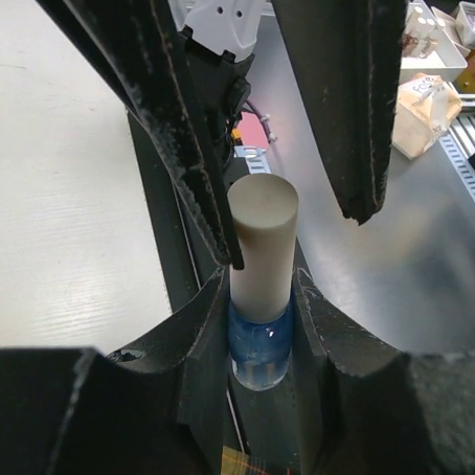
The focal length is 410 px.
Q1. How far would my fingertips travel in a straight line to get to the white cylindrical cap at 262,198 in cm?
A1. around 6.9 centimetres

